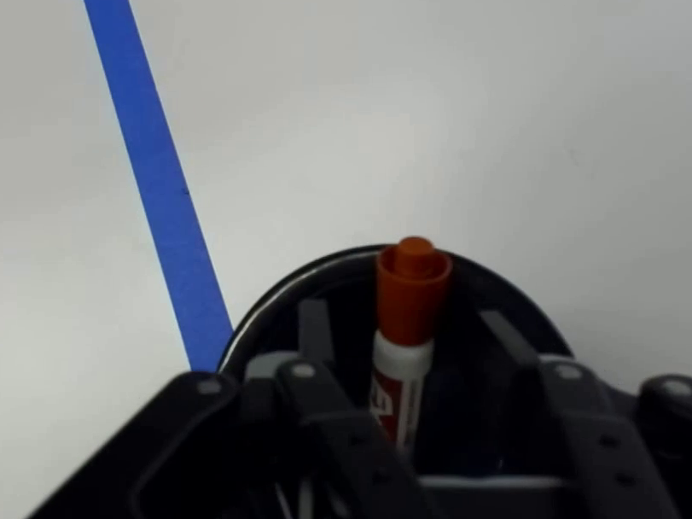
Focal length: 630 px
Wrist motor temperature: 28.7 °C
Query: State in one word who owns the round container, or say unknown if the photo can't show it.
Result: Unknown
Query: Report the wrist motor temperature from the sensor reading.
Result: 28.7 °C
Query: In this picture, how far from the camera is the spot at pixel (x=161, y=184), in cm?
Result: 29.7 cm
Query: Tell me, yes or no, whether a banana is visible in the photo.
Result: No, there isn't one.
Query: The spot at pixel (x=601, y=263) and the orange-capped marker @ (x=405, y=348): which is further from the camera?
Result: the spot at pixel (x=601, y=263)
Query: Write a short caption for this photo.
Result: Gripper over a marker in a dark container
